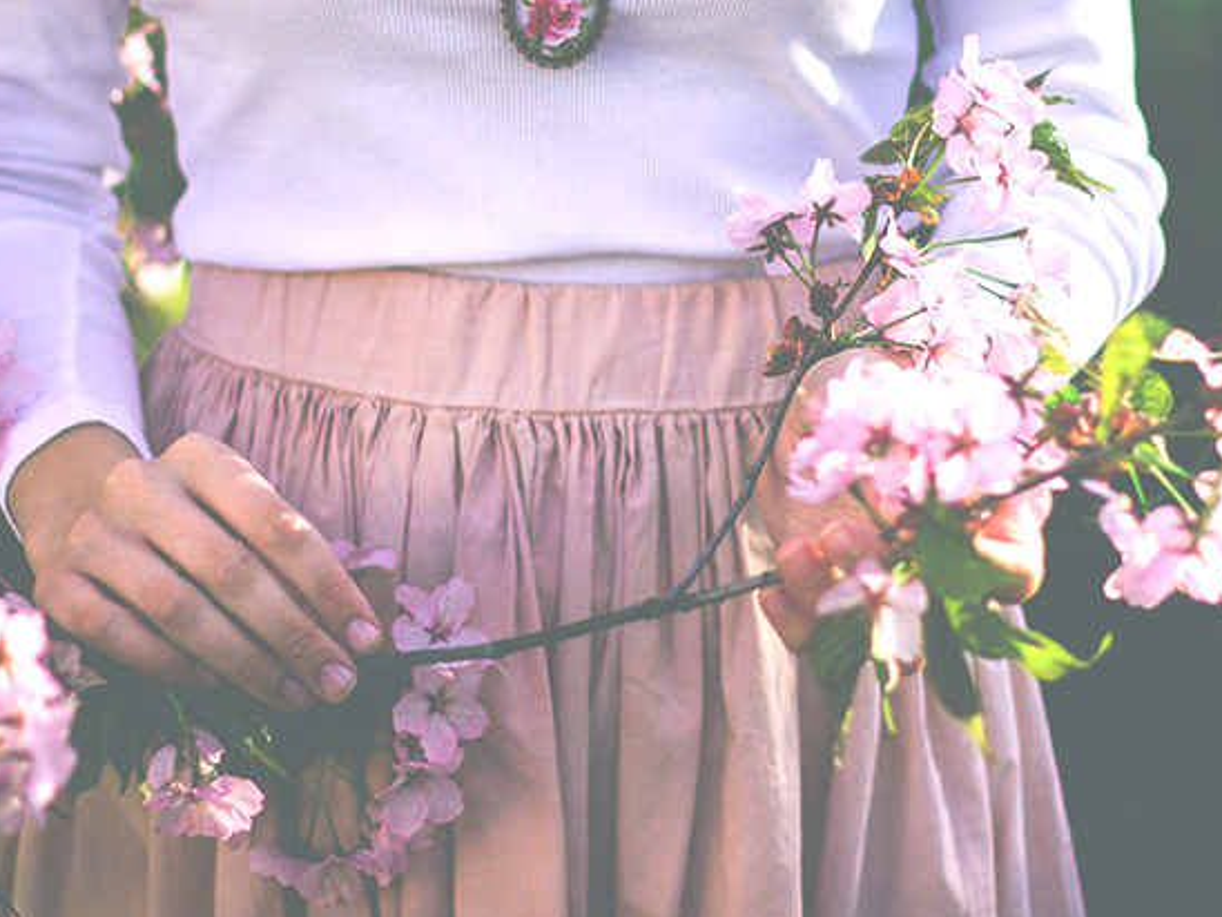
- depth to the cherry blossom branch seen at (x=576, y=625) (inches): 14.7
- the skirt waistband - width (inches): 1.7
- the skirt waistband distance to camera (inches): 18.5
